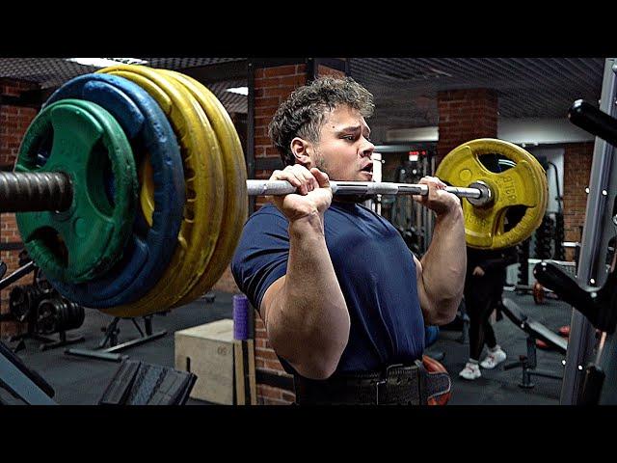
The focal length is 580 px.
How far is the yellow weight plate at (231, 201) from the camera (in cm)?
74.7
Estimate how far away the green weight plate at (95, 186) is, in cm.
69.6
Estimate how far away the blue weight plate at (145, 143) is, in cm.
70.4
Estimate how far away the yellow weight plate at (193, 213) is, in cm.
71.7
